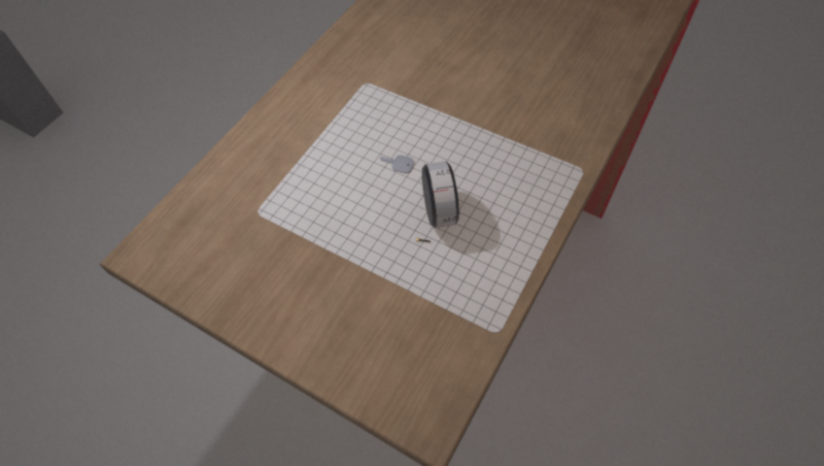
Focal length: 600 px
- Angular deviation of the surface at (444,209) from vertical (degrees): 28
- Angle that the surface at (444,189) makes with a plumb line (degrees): 62
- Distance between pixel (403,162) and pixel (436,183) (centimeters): 13.4
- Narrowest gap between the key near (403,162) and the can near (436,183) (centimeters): 4.6
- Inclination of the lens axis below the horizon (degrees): 58
